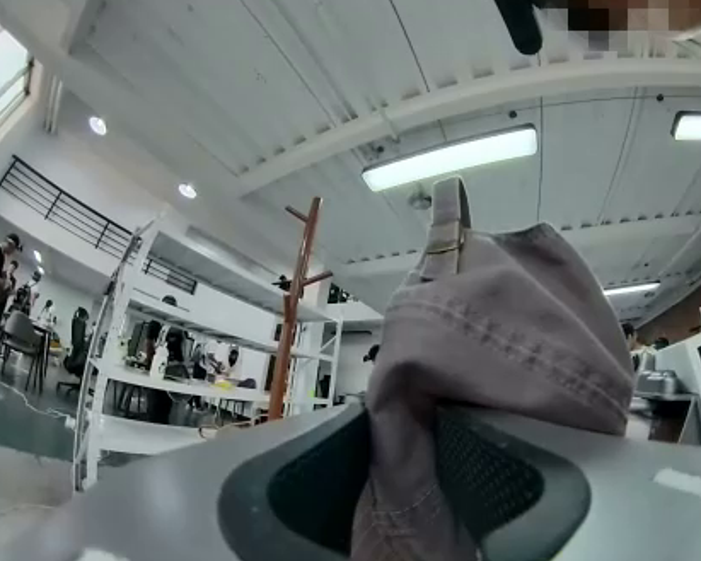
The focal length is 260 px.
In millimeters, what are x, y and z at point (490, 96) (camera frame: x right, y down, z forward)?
(783, -1104, 1173)

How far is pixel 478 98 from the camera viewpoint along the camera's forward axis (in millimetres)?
1205

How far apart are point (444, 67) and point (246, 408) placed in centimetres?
557.5

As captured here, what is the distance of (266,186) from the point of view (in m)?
2.575

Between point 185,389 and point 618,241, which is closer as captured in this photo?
point 185,389

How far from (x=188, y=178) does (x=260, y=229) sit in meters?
0.926

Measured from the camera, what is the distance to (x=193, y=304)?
21.998 ft

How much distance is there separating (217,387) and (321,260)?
2099mm

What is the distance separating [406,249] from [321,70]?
7.608ft

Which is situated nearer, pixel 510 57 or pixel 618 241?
pixel 510 57

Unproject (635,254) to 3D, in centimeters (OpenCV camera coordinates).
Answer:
(392.8, -35.5, 227.2)

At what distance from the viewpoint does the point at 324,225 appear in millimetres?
3090

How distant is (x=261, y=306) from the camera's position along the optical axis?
8.817ft

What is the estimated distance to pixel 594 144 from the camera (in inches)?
51.89

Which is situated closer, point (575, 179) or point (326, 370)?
point (575, 179)

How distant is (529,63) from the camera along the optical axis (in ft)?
3.384

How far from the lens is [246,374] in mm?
5057

